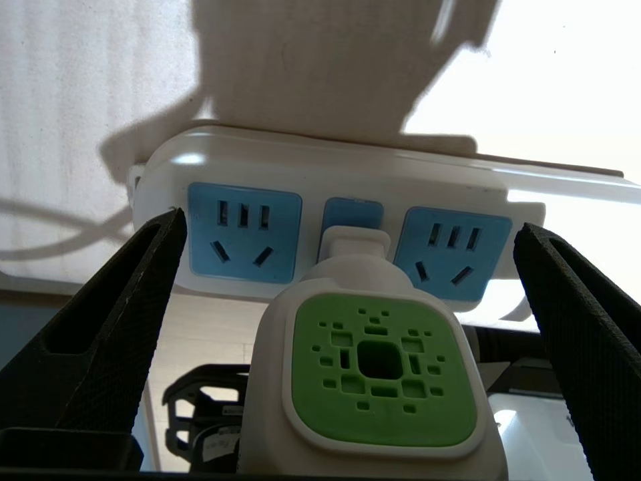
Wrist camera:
* **farther of pixel [127, 313] and the power strip at [356, 180]:** the power strip at [356, 180]
* **depth of pixel [422, 230]:** 13 cm
* **less depth (pixel [276, 180] vs pixel [7, 208]):** pixel [276, 180]
* **pixel [93, 131] camera distance:** 14 cm
* **range the power strip at [356, 180] to pixel [239, 227]:** 4 cm
